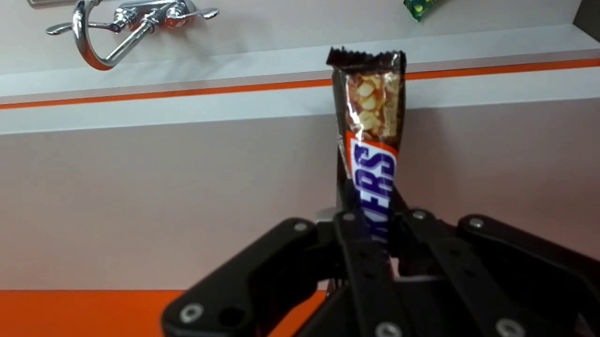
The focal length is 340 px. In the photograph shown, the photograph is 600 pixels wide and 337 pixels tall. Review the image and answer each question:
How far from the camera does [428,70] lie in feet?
1.995

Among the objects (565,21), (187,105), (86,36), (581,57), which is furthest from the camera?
(565,21)

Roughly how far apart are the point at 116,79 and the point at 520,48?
757mm

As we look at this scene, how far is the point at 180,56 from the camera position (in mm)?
713

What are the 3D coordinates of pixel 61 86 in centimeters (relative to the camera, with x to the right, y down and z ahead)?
(-48.9, -15.8, 69.3)

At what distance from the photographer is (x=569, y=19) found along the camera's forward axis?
2.045 feet

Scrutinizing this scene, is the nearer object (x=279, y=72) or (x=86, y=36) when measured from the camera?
(x=86, y=36)

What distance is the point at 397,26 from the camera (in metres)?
0.650

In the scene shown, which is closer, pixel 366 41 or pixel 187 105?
pixel 187 105

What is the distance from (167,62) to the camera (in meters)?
0.713

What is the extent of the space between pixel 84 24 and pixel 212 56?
0.913 ft

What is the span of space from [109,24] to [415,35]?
0.564 metres

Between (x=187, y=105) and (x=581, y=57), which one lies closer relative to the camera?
(x=187, y=105)

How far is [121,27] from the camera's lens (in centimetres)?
61.9

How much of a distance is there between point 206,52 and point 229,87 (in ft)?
0.390

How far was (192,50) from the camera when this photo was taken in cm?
70.2

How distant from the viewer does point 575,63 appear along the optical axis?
573mm

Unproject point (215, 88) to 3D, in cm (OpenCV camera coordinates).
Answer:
(-16.6, -14.4, 64.8)

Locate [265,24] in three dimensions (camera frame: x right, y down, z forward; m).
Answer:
(-0.074, -0.271, 0.661)

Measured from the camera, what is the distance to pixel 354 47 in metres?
0.666

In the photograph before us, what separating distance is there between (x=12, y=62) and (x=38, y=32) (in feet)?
0.378

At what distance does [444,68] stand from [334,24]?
21.9 centimetres

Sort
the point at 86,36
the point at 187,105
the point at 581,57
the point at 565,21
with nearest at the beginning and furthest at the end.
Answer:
the point at 187,105, the point at 86,36, the point at 581,57, the point at 565,21
